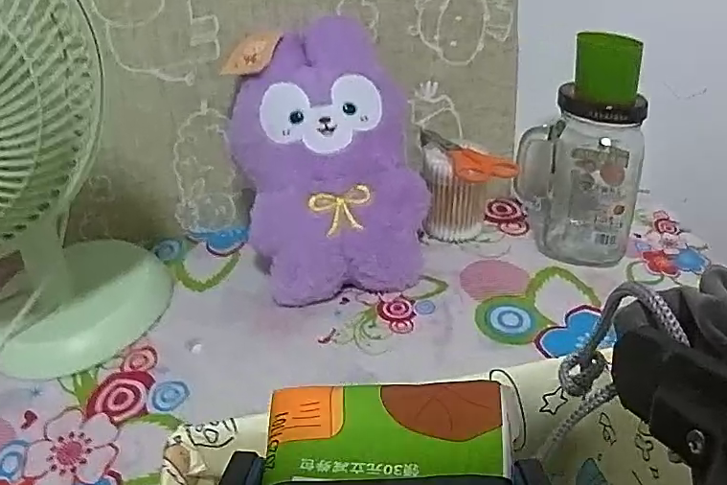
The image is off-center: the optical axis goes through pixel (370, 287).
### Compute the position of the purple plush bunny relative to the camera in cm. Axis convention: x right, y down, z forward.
(-3.4, -10.3, 40.8)

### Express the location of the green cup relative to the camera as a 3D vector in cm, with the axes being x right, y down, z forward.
(16.7, -18.0, 38.3)

